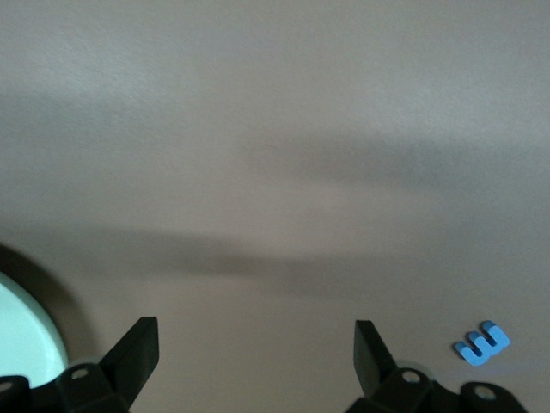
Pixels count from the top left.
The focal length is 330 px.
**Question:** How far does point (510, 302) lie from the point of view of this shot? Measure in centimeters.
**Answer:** 26.5 centimeters

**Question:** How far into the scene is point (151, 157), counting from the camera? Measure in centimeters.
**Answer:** 22.2 centimeters

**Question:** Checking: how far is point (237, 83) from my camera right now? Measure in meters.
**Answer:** 0.213 meters

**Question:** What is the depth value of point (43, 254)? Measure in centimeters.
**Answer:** 23.6 centimeters

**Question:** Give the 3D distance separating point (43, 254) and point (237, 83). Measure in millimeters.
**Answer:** 182 millimeters

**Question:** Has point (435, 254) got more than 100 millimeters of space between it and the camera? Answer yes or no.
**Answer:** yes

